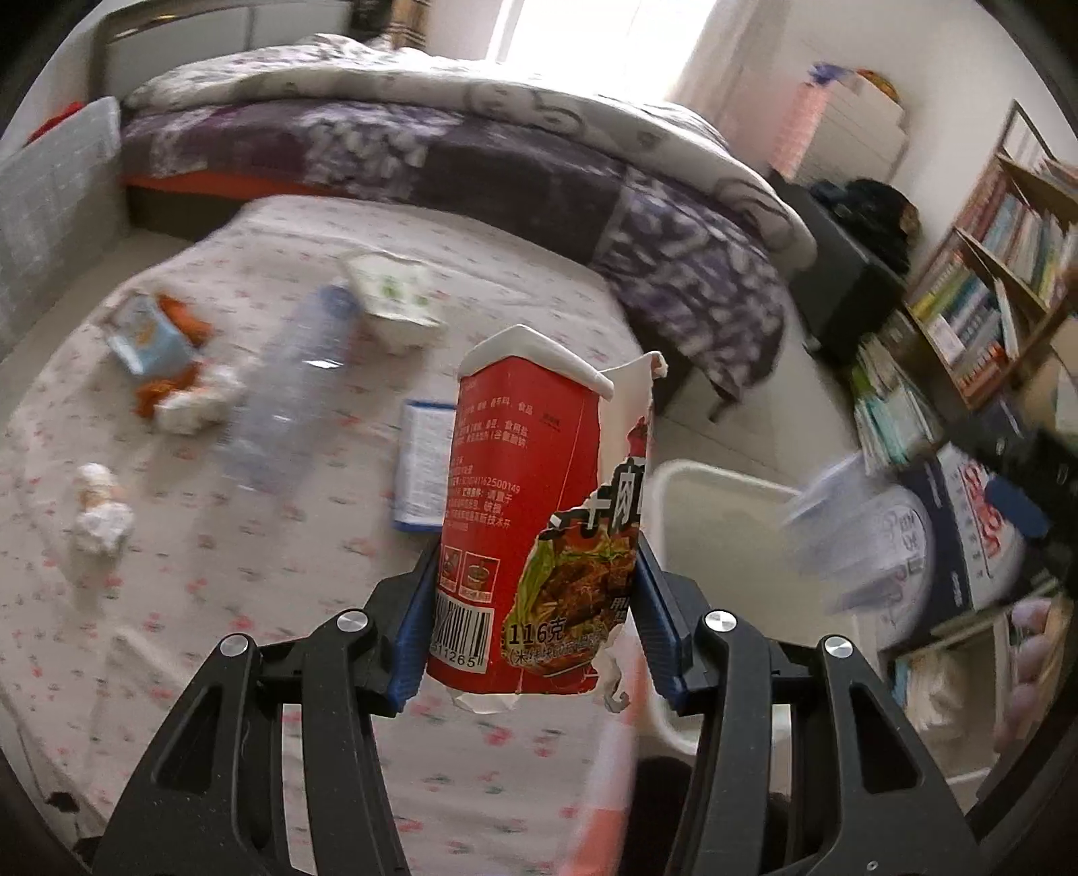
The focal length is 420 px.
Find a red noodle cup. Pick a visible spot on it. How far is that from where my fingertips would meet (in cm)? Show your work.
Where the fingertips would meet: pixel (538, 548), depth ≈ 13.1 cm
Red noodle cup: pixel (537, 560), depth ≈ 9.0 cm
Forward = object depth − fingertip depth = 9.0 − 13.1 = -4.1 cm
Right of the fingertips ≈ 0.0 cm
Down from the fingertips ≈ -0.8 cm
Straight-line distance = √(forward² + right² + down²) = √((-4.1)² + 0.0² + (-0.8)²) = 4.2 cm
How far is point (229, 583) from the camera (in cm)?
18.3
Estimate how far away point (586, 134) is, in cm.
50.8
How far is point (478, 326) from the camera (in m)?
0.347
